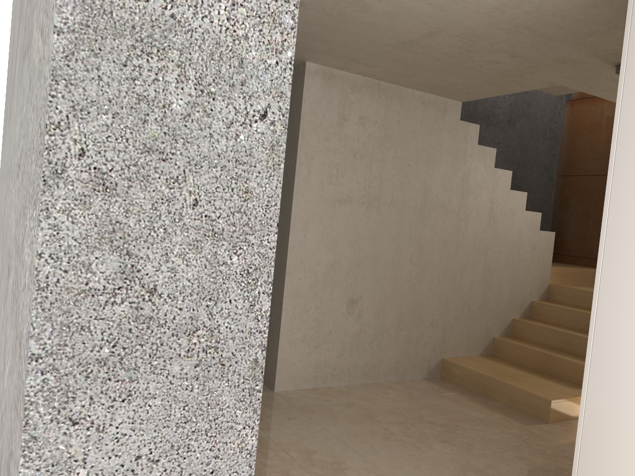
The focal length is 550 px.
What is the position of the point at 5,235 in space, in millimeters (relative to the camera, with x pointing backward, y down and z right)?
(-1296, -7, -736)

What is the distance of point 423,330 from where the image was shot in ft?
16.1

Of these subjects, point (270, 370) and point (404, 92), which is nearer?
point (270, 370)

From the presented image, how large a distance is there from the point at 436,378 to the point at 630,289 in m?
3.17

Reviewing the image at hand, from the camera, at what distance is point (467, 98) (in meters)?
4.76

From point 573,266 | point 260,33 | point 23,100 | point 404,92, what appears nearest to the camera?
point 260,33

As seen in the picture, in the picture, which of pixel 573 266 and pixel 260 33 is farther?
pixel 573 266

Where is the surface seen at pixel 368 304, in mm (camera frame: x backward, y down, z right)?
(-4564, 553, 419)

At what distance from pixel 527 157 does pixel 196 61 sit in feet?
22.0

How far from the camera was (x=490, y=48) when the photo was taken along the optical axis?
339cm

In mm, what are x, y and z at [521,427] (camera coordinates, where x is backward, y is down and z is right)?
(-3939, 1357, 1459)

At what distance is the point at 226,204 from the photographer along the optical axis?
0.49 meters

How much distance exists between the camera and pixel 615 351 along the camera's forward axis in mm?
2055

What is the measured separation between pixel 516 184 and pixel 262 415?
4.35 m

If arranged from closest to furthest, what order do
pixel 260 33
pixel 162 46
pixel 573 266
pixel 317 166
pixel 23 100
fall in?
pixel 162 46
pixel 260 33
pixel 23 100
pixel 317 166
pixel 573 266

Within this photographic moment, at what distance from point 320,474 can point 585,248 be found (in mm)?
4889

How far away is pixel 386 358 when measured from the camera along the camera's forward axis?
471cm

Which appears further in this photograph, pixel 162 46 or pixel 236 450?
pixel 236 450

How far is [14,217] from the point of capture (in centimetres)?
85

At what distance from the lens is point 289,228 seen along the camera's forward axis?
13.6 feet

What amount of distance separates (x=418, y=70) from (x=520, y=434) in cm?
268

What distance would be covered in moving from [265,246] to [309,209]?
3.70 metres

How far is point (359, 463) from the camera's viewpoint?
10.2ft
